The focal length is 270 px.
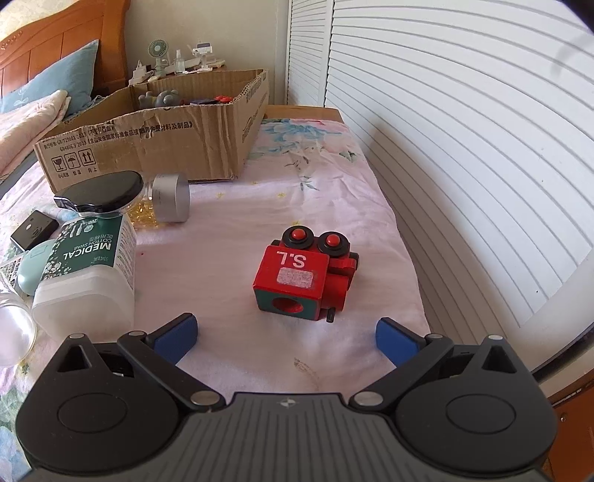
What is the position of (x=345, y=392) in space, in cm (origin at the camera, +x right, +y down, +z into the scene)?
(2.8, 6.7, 12.2)

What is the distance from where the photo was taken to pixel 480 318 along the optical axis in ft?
0.91

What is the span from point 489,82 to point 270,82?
1.41 meters

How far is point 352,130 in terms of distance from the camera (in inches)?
22.75

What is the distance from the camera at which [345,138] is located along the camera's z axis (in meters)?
0.33

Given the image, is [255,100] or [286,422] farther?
[255,100]

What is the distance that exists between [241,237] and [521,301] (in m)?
0.28

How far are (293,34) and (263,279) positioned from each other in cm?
139.5

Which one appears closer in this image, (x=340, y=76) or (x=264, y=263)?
(x=264, y=263)

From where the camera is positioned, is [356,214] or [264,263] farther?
[356,214]

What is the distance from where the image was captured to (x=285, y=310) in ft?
0.49

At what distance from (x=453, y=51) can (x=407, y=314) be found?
0.33 meters

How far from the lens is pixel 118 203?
149 millimetres

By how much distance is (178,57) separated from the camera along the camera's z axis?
0.99m

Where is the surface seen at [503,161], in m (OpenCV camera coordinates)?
(0.226, -0.098, 0.214)

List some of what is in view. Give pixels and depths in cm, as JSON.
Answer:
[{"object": "red toy block", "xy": [304, 276], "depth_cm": 14.3}]

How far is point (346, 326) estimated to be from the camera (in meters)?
0.15

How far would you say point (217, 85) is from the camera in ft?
1.25
